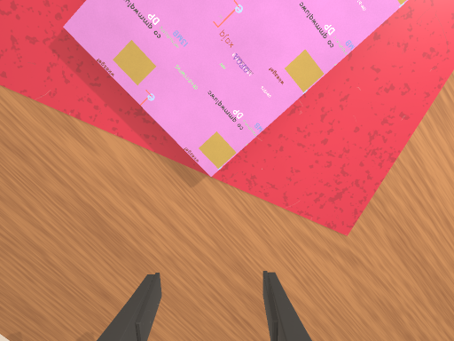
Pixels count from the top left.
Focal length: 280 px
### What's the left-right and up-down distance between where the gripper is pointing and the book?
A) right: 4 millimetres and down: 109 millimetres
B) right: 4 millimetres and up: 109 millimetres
B)

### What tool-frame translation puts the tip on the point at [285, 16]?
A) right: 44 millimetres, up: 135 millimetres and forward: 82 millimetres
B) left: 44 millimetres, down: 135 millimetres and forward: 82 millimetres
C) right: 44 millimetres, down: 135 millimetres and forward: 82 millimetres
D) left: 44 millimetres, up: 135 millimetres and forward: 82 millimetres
A)

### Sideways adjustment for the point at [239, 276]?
Right: 18 millimetres.

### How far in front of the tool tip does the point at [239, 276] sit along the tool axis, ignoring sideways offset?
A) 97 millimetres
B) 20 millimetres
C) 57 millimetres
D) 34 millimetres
A)

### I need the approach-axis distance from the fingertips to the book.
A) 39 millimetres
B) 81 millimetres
B)

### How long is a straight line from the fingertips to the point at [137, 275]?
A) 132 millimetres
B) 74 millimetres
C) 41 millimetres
A)

